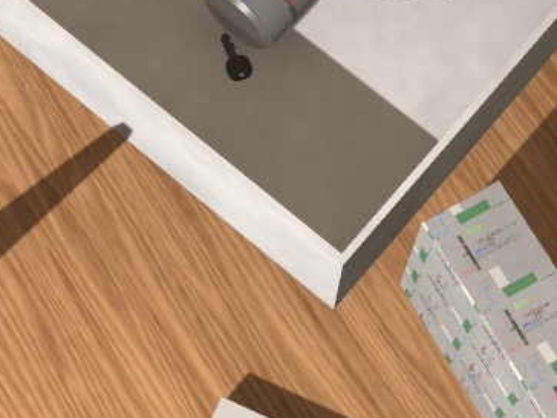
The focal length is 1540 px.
<question>How far into the scene is the box at (536,365), counting from the camera in m?</question>
<answer>0.925 metres</answer>
<question>How far into the scene is the surface at (438,114), counting from the camera in m?</question>
<answer>1.133 metres</answer>
<question>How far into the scene is the surface at (397,228), counting from the camera in m?</question>
<answer>1.081 metres</answer>
<question>How far into the scene is the surface at (299,172), counting from the camera in m?</question>
<answer>1.118 metres</answer>
<question>How far into the scene is the surface at (159,121), counting from the camera in m?</question>
<answer>1.015 metres</answer>
